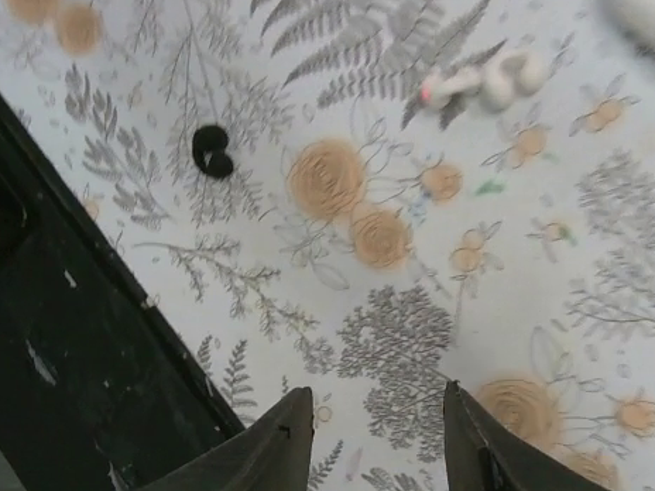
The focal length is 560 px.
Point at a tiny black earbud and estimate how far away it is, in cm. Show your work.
Pixel: (211, 140)
Endpoints: (206, 125), (216, 178)
Apparent span = √((216 − 206)² + (178 − 125)²) = 54 px
Actual span ≈ 2.7 cm
Depth = focal length × actual span / apparent span = 560 × 2.7 / 54 = 28.0 cm
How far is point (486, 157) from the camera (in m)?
0.26
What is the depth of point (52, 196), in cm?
31.8
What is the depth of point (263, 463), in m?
0.09
